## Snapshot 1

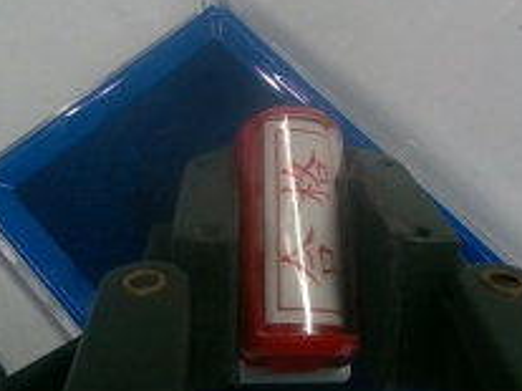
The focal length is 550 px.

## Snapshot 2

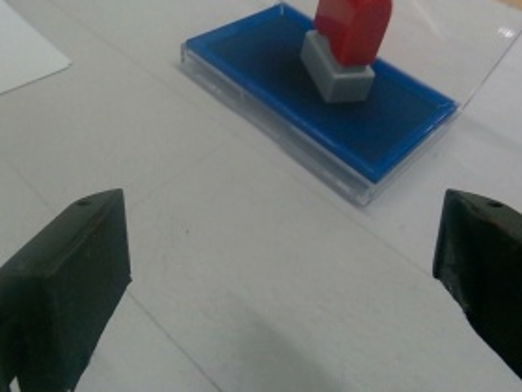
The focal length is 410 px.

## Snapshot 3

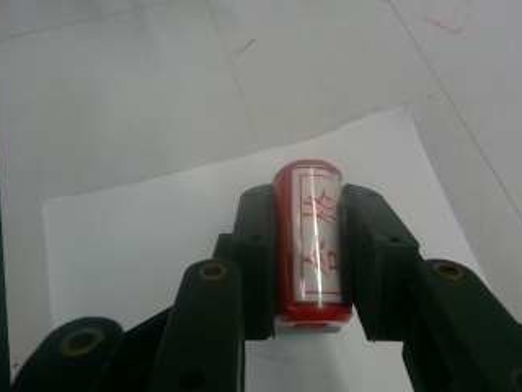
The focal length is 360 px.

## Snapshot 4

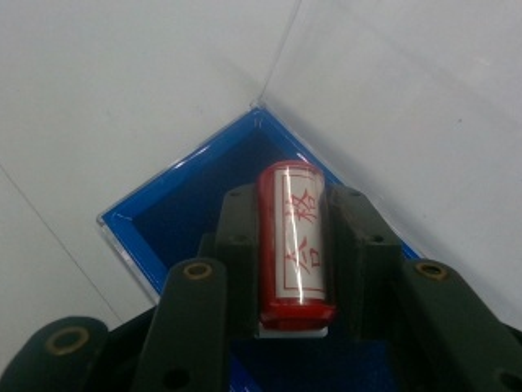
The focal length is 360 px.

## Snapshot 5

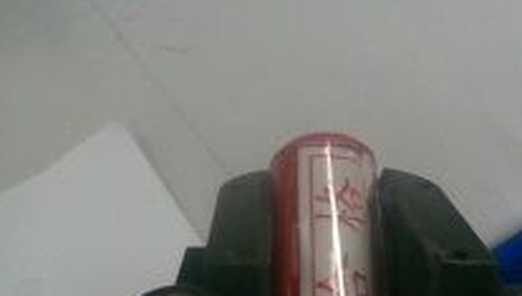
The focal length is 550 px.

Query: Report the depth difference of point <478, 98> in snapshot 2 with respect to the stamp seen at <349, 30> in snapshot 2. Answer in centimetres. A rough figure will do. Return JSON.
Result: {"value_cm": 8}
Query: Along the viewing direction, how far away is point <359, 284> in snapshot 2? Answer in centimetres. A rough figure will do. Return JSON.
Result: {"value_cm": 17}
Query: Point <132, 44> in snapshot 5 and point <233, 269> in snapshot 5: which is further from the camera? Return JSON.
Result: {"value": "point <132, 44> in snapshot 5"}
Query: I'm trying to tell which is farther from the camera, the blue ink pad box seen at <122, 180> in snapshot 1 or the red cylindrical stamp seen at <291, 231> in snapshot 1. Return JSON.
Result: {"value": "blue ink pad box"}
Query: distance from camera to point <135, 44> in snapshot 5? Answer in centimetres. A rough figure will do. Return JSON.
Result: {"value_cm": 31}
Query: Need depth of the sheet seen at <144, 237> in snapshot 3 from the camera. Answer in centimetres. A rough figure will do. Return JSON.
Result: {"value_cm": 14}
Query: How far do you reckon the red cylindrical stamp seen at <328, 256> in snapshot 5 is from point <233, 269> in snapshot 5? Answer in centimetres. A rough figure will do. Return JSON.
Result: {"value_cm": 2}
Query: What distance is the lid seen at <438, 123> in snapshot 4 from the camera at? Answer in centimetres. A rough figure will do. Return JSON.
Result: {"value_cm": 18}
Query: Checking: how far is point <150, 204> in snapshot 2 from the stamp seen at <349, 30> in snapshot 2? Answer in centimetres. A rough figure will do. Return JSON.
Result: {"value_cm": 12}
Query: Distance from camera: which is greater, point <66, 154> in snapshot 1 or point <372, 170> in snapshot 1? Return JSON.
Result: {"value": "point <66, 154> in snapshot 1"}
